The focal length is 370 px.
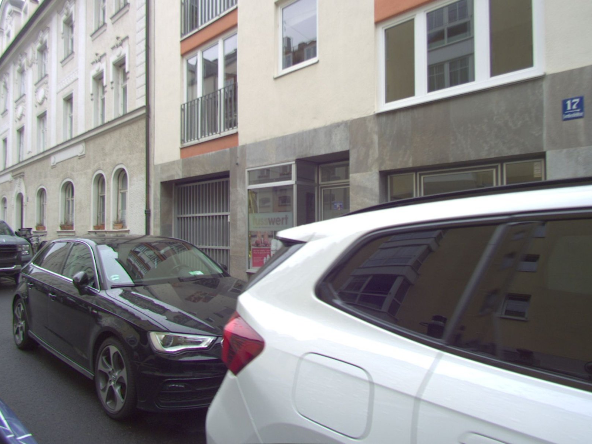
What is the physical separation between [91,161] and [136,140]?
3279 mm

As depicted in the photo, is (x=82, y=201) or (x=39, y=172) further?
(x=39, y=172)

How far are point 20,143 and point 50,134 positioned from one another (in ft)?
19.1

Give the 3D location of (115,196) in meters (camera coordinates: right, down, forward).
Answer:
(-5.99, -0.82, 12.10)

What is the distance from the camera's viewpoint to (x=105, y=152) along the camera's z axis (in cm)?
1231

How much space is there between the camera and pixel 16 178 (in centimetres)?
1941

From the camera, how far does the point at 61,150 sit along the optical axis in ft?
49.2

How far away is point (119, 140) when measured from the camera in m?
11.7

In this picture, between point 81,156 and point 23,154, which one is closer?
point 81,156

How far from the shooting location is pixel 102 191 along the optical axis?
43.6ft

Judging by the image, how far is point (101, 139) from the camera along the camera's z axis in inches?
497

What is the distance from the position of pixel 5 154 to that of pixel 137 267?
22.9m

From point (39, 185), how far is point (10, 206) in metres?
5.19

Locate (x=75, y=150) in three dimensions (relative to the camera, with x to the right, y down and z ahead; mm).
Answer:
(-8607, -2718, 14143)

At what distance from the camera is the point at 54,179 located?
51.3ft

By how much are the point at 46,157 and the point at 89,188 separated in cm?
525

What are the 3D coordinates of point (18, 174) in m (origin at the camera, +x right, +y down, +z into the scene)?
(-14.48, -2.39, 18.85)

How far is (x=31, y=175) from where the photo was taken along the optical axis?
58.3 feet

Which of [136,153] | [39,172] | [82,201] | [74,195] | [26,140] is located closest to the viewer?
[136,153]

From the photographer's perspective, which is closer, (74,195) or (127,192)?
(127,192)

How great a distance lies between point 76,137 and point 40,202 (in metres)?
5.97

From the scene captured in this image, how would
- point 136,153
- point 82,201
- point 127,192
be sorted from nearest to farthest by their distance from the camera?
point 136,153 < point 127,192 < point 82,201

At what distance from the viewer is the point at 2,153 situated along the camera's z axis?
21.8 metres
